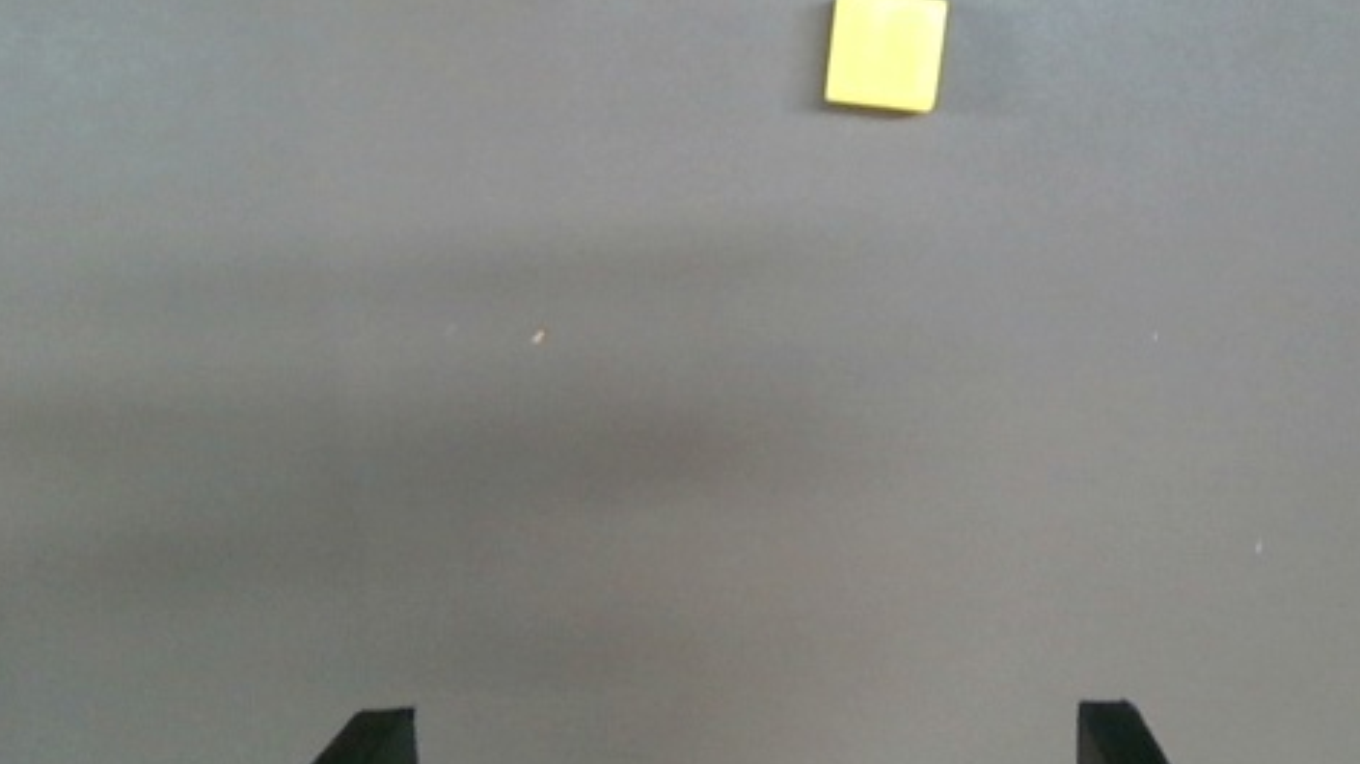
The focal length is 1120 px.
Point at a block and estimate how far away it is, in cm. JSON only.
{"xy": [889, 50], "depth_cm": 51.9}
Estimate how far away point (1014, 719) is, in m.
0.60
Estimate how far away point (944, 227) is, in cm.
55.5
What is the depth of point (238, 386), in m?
0.58
